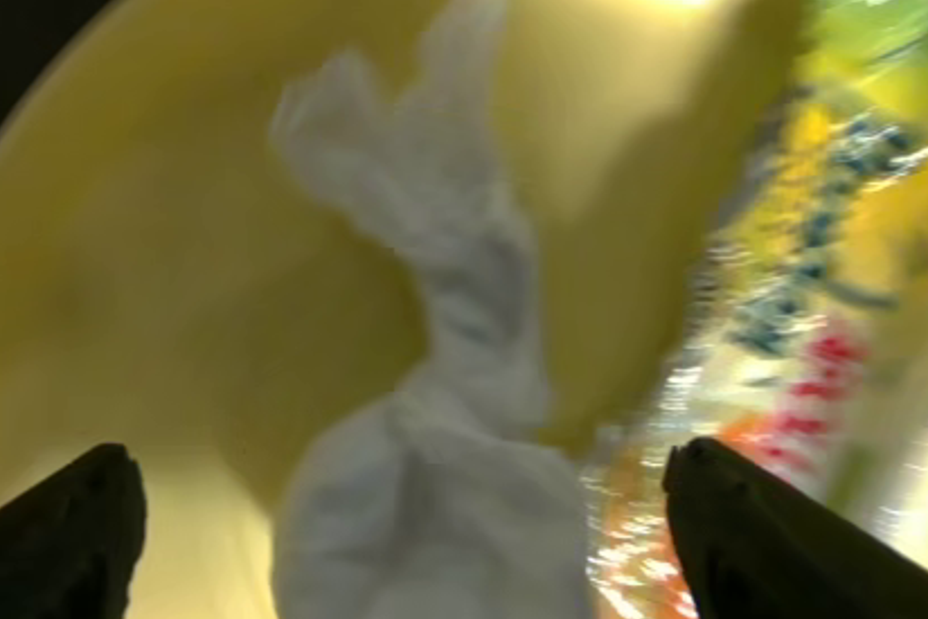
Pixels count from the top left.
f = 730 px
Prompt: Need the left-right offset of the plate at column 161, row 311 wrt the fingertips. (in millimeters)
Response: Measured left/right from the fingertips, the plate at column 161, row 311 sits 36 mm left.

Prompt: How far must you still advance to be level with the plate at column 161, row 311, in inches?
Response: The approach-axis offset between the TCP and the plate at column 161, row 311 is 0.9 in.

